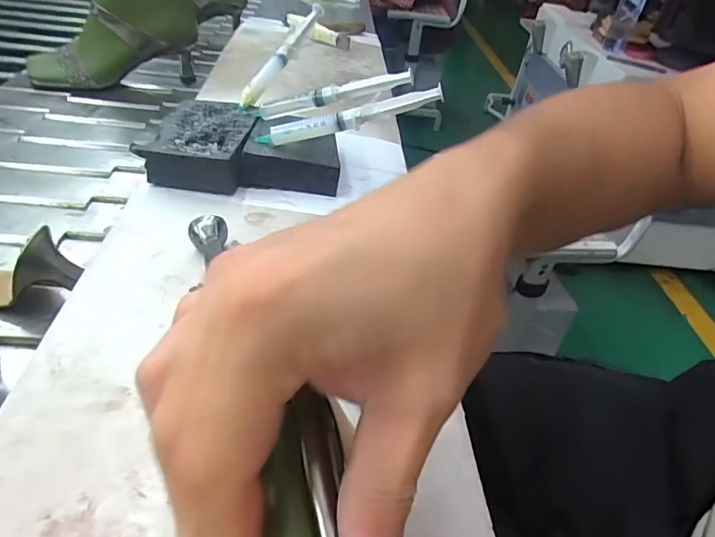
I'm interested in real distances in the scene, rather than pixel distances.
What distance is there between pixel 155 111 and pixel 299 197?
0.370 metres

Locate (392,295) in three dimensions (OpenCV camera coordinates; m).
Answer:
(0.010, 0.008, 0.136)

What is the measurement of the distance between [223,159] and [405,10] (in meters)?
2.010

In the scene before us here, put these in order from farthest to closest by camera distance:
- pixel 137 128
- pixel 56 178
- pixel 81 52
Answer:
pixel 81 52
pixel 137 128
pixel 56 178

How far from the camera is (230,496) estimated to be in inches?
4.98

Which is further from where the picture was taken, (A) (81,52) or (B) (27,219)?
(A) (81,52)

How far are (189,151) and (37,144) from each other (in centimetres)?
27.5

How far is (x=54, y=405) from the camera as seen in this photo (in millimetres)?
258

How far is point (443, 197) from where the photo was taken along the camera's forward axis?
0.510 feet

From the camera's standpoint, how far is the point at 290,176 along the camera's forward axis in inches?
17.23

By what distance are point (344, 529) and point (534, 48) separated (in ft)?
6.431

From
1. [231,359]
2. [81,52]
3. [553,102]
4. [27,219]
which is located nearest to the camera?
[231,359]

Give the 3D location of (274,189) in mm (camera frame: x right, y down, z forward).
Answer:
(-75, -72, 442)

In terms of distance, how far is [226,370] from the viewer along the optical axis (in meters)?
0.124

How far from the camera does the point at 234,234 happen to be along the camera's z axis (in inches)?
15.19

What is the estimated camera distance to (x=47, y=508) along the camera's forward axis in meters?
0.219

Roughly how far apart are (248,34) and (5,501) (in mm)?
779

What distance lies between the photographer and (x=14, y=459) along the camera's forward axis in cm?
23.4

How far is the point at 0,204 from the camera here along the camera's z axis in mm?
474

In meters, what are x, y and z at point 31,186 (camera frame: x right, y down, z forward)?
(-0.334, -0.084, 0.500)

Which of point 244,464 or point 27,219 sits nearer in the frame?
point 244,464

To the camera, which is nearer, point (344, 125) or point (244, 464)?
point (244, 464)
